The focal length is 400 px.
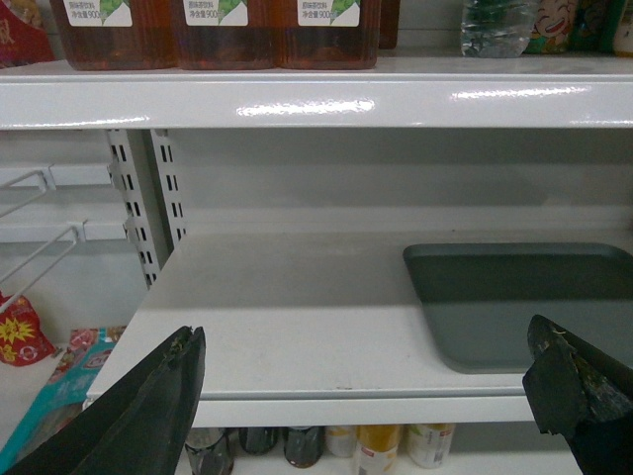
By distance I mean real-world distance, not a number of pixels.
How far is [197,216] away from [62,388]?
361 millimetres

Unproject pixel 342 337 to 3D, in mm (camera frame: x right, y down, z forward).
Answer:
(20, 110, 475)

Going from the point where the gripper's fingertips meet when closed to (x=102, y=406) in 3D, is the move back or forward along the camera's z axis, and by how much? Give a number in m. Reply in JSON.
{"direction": "back", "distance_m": 0.029}

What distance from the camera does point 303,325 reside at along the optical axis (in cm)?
49.6

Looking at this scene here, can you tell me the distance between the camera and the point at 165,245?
0.747 meters

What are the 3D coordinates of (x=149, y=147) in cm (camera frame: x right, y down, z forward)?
(-28.8, -15.9, 65.4)

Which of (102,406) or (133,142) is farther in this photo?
(133,142)

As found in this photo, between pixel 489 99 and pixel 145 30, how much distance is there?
0.240m

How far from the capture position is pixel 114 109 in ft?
0.810

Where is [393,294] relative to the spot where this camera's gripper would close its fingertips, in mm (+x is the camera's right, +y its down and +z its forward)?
(83, 45, 448)

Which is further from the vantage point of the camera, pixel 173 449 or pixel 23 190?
pixel 23 190

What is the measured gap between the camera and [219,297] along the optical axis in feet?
1.793

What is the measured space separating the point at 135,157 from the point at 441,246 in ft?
1.675

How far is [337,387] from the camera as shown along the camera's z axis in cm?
40.9

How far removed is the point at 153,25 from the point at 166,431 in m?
0.298

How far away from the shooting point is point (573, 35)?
0.446 meters

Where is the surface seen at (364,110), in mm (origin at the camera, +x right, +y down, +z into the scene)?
(24, -84, 248)

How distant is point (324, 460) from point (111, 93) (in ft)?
2.000

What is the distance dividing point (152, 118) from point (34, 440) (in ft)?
1.917

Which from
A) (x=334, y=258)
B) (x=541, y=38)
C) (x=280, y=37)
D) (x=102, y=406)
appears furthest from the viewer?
(x=334, y=258)

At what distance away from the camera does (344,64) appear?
284 mm

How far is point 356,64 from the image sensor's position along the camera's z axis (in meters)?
0.285

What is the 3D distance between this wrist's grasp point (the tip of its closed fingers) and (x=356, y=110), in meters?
0.183

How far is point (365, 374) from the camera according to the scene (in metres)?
0.425

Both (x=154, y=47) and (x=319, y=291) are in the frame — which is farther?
(x=319, y=291)

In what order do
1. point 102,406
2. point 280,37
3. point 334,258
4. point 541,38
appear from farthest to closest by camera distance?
point 334,258 → point 541,38 → point 280,37 → point 102,406

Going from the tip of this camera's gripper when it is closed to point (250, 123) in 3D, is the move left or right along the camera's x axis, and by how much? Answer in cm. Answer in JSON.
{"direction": "left", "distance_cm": 5.6}
